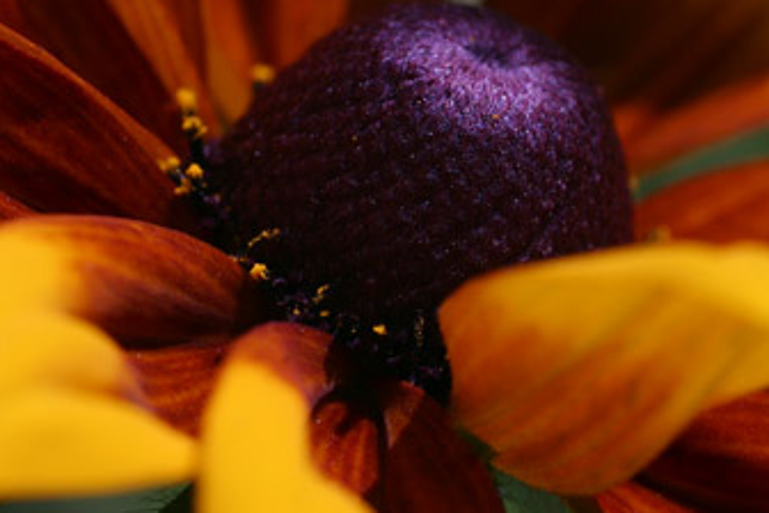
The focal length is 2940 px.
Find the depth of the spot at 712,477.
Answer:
137 mm.
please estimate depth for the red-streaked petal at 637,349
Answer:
118 mm.
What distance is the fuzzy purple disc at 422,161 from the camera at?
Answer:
142 mm.
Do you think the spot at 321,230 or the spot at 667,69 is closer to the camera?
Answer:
The spot at 321,230.
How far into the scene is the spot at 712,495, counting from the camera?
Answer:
136 mm.
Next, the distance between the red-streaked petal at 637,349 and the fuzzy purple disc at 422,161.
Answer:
27 mm.
